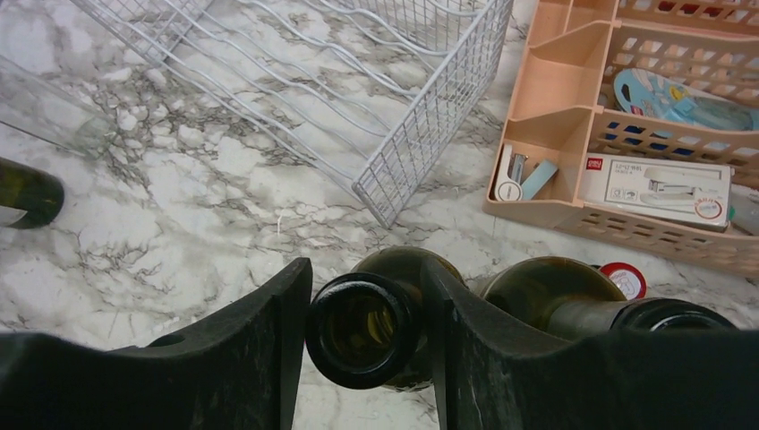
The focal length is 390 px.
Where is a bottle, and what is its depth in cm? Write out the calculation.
Pixel: (29, 188)
Opposite edges: (32, 168), (32, 227)
Apparent size = 227 - 168 = 59 px
Physical size ≈ 7.0 cm
Distance from the camera = focal length × physical size / apparent size = 390 × 7.0 / 59 = 46.3 cm
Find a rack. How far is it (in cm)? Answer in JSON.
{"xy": [364, 111], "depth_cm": 43.4}
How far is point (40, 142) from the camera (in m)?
0.491
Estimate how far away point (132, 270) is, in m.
0.434
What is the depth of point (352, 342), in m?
0.110
